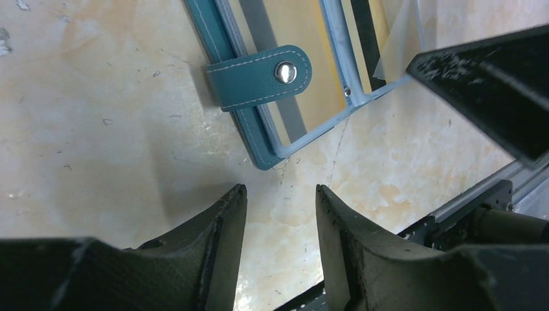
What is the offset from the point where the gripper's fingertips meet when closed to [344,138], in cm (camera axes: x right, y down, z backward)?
(4.5, -3.1, -4.3)

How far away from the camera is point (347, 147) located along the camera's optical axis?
0.195m

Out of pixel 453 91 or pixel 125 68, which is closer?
pixel 125 68

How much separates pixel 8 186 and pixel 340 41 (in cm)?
16.7

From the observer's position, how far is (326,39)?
157mm

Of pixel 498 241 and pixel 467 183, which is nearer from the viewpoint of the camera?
pixel 498 241

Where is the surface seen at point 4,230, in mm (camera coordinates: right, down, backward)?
(-99, 27, -100)

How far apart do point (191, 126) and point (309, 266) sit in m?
0.122

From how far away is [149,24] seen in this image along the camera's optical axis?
0.117 meters

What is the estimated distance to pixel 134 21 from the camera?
0.372 ft

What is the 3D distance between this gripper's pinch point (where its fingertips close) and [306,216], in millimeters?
42

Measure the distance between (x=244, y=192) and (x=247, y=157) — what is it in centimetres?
2.2

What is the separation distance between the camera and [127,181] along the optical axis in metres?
0.120

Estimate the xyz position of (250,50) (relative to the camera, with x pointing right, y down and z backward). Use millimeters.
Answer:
(-13, -49, -131)

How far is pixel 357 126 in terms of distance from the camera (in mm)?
198

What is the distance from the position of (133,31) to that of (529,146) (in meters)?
0.183

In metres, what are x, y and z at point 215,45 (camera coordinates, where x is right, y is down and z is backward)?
(-0.029, -0.050, -0.127)

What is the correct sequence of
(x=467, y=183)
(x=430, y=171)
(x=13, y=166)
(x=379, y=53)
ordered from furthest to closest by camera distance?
1. (x=467, y=183)
2. (x=430, y=171)
3. (x=379, y=53)
4. (x=13, y=166)

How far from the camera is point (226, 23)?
125 mm

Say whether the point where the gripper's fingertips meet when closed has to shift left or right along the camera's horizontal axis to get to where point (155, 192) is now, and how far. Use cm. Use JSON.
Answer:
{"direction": "left", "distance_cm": 5.6}

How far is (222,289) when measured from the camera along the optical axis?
0.297 ft

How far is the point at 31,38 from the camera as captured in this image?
0.318 feet

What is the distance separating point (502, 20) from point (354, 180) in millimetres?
278

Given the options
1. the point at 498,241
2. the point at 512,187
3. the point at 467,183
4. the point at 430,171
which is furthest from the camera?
the point at 512,187

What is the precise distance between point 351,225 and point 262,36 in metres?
0.096

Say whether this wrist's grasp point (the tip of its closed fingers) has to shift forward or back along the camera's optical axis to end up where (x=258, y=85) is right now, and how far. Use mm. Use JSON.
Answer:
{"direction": "back", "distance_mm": 28}
